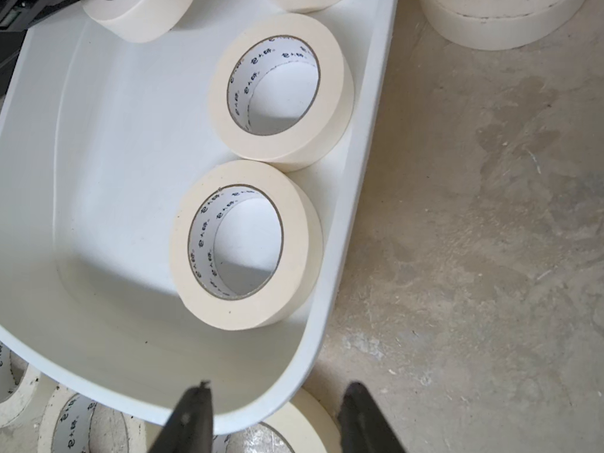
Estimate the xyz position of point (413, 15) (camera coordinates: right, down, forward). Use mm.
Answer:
(90, -161, 314)

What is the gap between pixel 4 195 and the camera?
0.333 m

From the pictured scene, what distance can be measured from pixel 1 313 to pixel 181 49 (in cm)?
27.2

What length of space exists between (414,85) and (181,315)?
0.258 m

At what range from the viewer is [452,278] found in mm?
279

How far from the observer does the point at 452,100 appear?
29.5 cm

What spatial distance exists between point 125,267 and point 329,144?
0.718 feet

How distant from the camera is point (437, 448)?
27.0 cm

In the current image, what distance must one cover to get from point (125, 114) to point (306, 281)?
0.865 feet

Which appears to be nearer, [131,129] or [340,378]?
[340,378]

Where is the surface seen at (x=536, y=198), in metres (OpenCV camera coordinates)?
(0.152, -0.018, 0.270)

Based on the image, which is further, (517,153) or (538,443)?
(517,153)

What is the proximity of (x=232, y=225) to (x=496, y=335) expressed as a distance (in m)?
0.203

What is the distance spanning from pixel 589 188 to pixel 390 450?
25.3cm

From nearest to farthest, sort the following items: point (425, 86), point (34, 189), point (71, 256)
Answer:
point (425, 86), point (34, 189), point (71, 256)

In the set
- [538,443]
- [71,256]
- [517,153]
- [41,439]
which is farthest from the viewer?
[71,256]

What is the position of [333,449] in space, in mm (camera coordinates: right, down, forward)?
(18, 128, 264)

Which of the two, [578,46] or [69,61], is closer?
[578,46]

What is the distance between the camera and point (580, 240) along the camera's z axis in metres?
0.259

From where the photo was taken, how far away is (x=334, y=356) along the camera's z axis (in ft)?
0.975

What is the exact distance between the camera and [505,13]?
0.842 feet

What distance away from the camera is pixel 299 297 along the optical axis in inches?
11.28

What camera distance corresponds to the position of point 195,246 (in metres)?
0.312
